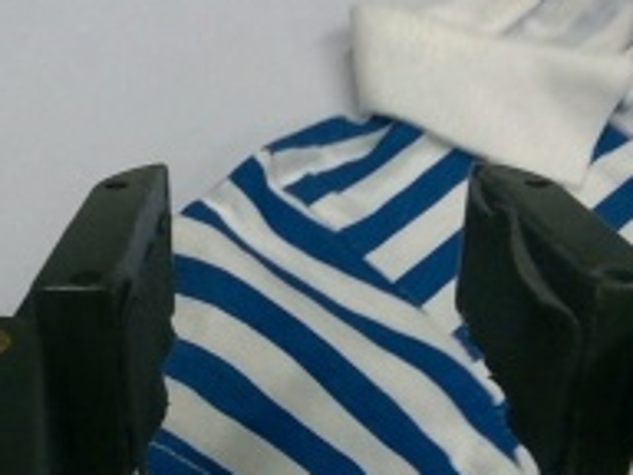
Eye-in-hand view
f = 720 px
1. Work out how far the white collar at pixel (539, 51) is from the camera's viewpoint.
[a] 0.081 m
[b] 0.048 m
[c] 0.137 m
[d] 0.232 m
d
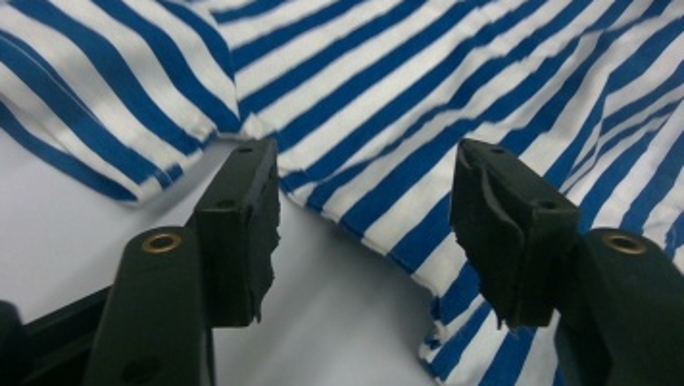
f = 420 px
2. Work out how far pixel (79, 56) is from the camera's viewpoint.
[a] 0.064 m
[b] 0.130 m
b
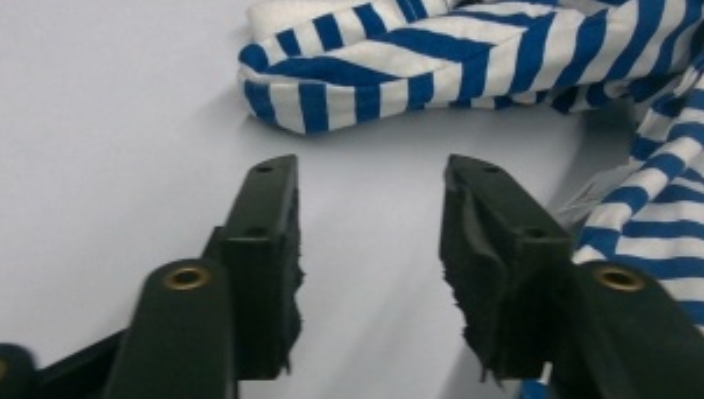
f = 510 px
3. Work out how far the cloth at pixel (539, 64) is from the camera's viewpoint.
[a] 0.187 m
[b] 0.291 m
a
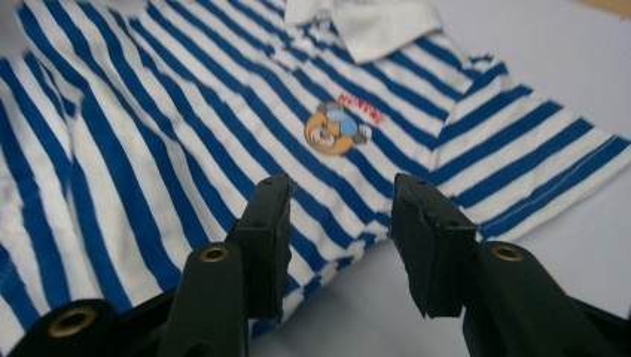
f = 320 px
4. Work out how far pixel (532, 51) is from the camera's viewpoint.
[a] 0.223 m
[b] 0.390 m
a
